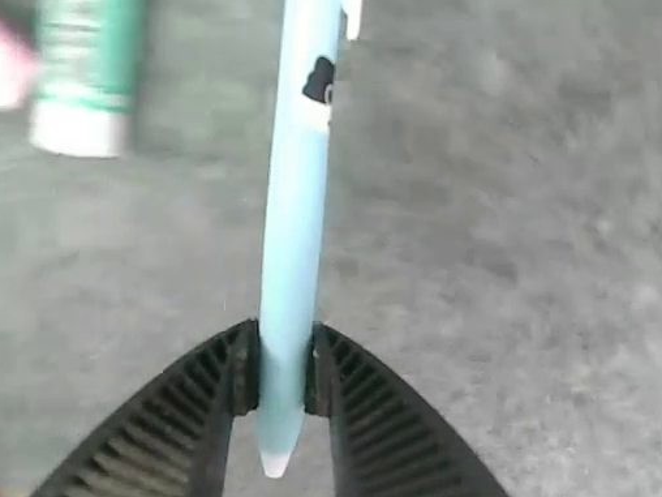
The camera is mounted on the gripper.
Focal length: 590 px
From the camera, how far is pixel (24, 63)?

6.0 in

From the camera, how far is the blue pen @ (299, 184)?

4.5 in

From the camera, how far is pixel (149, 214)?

6.9 in

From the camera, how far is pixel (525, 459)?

8.3 in

